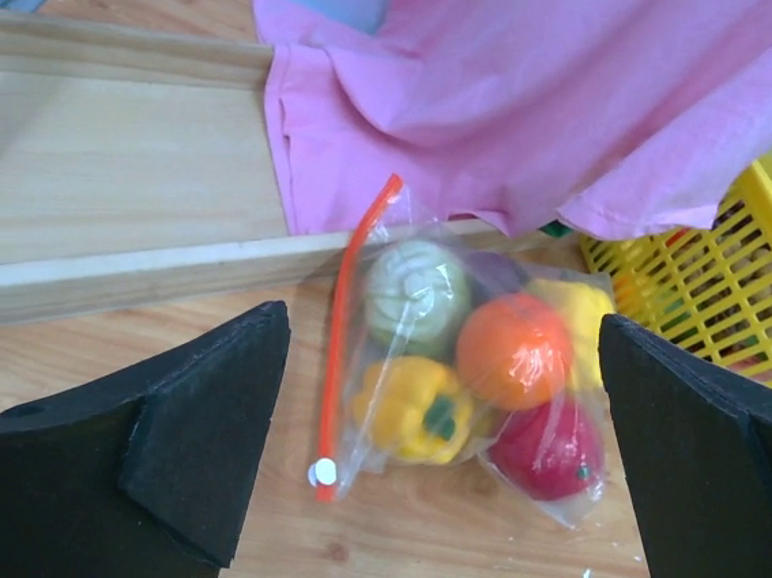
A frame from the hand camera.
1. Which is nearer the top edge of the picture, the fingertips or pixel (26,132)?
Pixel (26,132) is closer to the top edge than the fingertips.
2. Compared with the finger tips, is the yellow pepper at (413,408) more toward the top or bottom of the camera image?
The yellow pepper at (413,408) is closer to the bottom edge than the finger tips.
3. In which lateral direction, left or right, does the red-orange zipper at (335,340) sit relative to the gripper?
Should be left.
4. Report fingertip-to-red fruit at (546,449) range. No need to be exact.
Around 23 cm to the red fruit at (546,449).
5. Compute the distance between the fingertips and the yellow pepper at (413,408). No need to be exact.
About 22 cm.
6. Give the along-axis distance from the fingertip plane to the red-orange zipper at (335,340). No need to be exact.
It's 12 cm.
